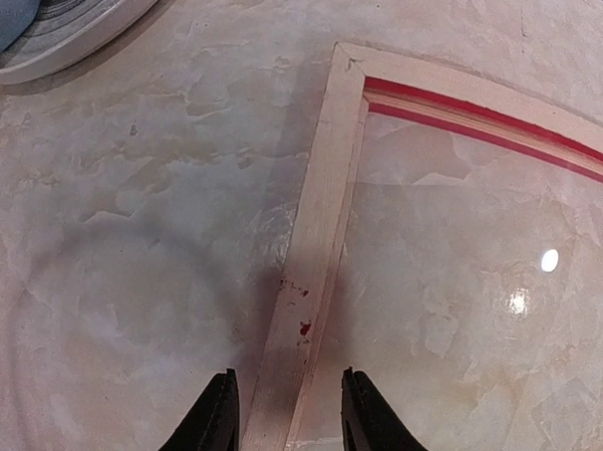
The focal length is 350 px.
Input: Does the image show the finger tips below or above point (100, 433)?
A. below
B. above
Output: B
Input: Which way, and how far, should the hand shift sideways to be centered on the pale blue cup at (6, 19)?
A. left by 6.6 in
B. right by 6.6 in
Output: A
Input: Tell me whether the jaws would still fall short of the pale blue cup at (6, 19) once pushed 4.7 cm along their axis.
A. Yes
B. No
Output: A
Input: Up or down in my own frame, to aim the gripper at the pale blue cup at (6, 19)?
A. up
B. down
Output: A
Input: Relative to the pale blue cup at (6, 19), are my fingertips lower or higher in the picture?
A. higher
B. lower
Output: B
